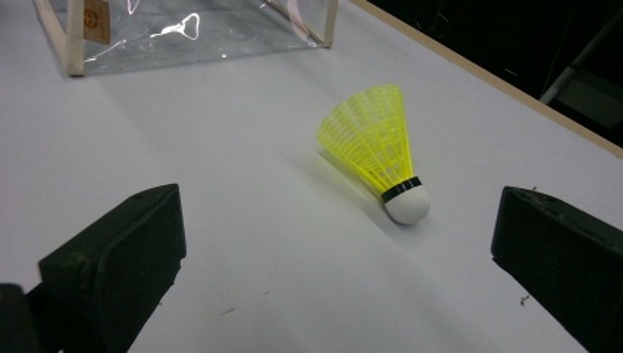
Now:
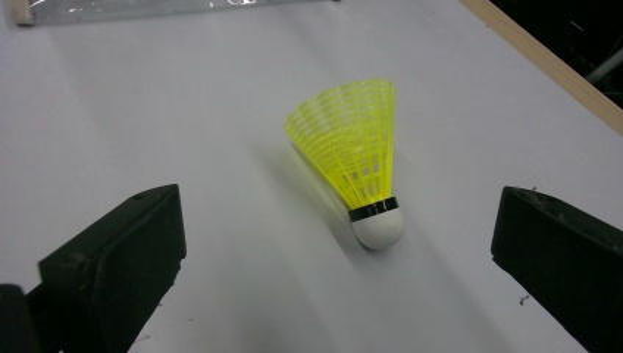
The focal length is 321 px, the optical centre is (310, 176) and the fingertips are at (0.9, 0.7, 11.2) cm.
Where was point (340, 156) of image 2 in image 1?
[370, 146]
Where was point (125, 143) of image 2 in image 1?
[177, 159]
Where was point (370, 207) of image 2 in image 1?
[399, 186]
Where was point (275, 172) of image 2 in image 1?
[311, 174]
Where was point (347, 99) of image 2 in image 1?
[371, 100]
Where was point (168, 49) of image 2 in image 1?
[199, 88]
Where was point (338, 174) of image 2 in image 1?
[370, 161]
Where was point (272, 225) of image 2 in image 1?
[317, 214]
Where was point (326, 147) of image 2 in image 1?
[358, 141]
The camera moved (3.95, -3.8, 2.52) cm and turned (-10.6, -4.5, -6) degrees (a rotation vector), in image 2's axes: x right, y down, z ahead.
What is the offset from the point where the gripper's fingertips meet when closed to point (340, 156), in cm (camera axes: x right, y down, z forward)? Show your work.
Same point in image 1: (370, 146)
Lens distortion: small
With the camera's turn undone = (370, 146) rotated by (10.6, 4.5, 6) degrees = (405, 92)
Shift in x = 405 - 340 = 65 px
Pixels from centre = 405 - 310 = 95 px
Depth = (focal length · move right - pixels from centre · move ahead) / shift = (321 · 3.95 - 95 · 2.52) / 65 = (1267.95 - 239.4) / 65 = 1028.55 / 65 = 15.8 cm
Right of the camera = (x - centre x) · depth / focal length = (340 - 310) · 15.8 / 321 = 1.5 cm
Down from the camera = (y - centre y) · depth / focal length = (156 - 176) · 15.8 / 321 = -1.0 cm
Offset = (right, down, depth) - fingertips = (1.5, -1.0, 15.8) - (0.9, 0.7, 11.2) = (0.6, -1.7, 4.6) cm
Between the fingers? no
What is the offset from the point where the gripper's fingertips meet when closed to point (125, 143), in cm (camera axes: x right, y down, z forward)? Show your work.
Same point in image 1: (177, 159)
Lens distortion: small
With the camera's turn undone = (177, 159) rotated by (10.6, 4.5, 6) degrees = (208, 87)
Shift in x = 208 - 125 = 83 px
Pixels from centre = 208 - 310 = -102 px
Depth = (focal length · move right - pixels from centre · move ahead) / shift = (321 · 3.95 - (-102) · 2.52) / 83 = (1267.95 - (-257.04)) / 83 = 1524.99 / 83 = 18.4 cm
Right of the camera = (x - centre x) · depth / focal length = (125 - 310) · 18.4 / 321 = -10.6 cm
Down from the camera = (y - centre y) · depth / focal length = (143 - 176) · 18.4 / 321 = -1.9 cm
Offset = (right, down, depth) - fingertips = (-10.6, -1.9, 18.4) - (0.9, 0.7, 11.2) = (-11.5, -2.6, 7.2) cm
Between the fingers? no
